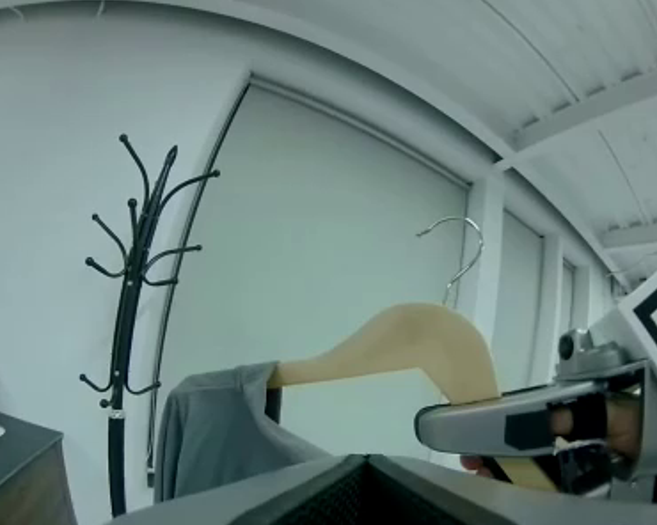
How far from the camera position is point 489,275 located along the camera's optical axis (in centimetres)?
152.7

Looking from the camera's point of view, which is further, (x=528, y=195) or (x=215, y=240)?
(x=528, y=195)

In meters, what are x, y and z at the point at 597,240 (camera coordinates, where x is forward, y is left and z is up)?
(1.959, -2.616, 0.396)

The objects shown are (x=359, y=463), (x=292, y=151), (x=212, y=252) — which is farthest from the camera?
(x=292, y=151)

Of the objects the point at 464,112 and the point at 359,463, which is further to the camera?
the point at 464,112

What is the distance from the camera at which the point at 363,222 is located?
57.37 inches

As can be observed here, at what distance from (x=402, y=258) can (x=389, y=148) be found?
2.276 feet

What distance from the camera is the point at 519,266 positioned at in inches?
74.74

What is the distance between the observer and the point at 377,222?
4.883ft

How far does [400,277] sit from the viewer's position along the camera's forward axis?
57.87 inches

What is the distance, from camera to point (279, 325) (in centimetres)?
120.1

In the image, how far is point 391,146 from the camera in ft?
5.35

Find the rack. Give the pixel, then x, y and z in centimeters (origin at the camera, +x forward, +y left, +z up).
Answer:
(128, 305), at (65.1, 54.3, -9.0)

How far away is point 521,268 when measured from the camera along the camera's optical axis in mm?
1904

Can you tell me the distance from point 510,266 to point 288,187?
1.73 m

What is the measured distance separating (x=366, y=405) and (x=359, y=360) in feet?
4.19

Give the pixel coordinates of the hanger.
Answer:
[398, 350]

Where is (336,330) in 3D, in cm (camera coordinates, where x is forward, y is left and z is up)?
(128.1, -3.6, -33.2)

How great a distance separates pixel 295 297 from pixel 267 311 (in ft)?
0.48
